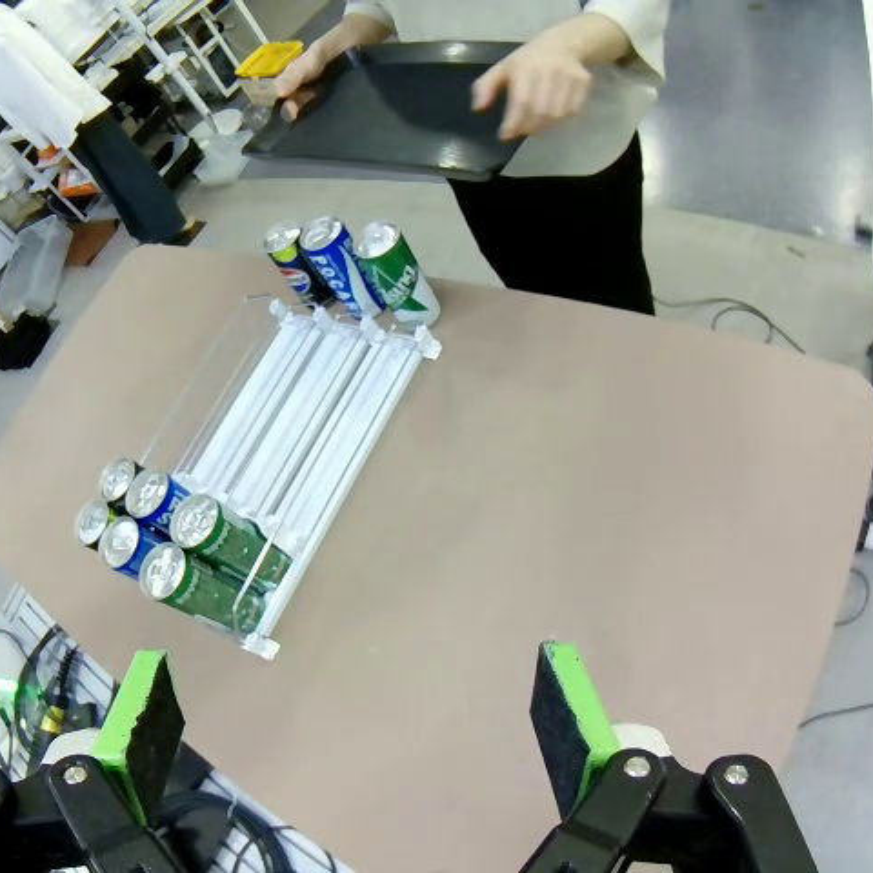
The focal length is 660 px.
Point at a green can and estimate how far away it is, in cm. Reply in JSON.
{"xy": [173, 577], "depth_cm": 54.5}
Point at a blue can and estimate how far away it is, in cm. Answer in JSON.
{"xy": [326, 240], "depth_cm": 68.9}
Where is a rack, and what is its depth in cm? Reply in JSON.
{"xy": [293, 391], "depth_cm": 77.9}
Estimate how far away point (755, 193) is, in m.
1.680
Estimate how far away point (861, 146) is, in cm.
158.6
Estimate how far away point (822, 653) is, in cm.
42.5
